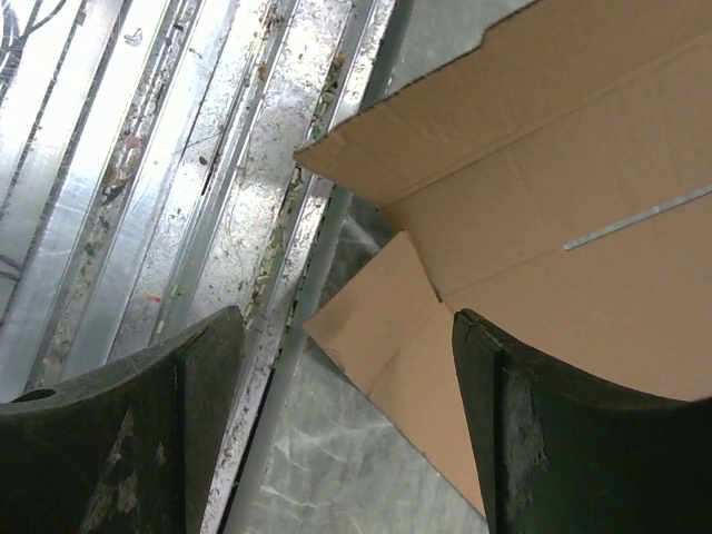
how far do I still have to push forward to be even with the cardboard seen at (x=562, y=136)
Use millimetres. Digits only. 48
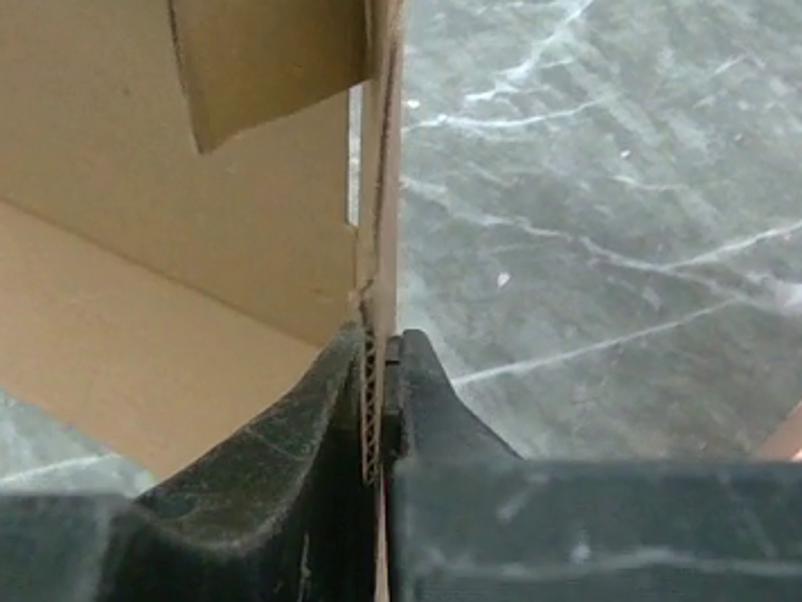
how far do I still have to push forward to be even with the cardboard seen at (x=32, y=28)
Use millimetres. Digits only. 105
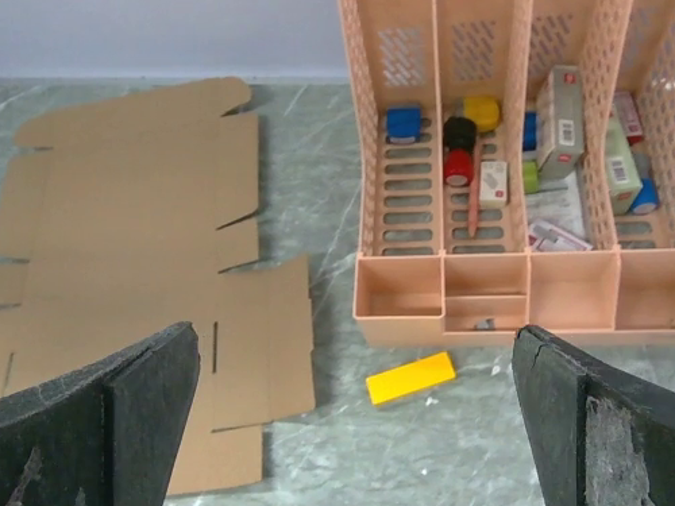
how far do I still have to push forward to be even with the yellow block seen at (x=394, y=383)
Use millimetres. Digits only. 169
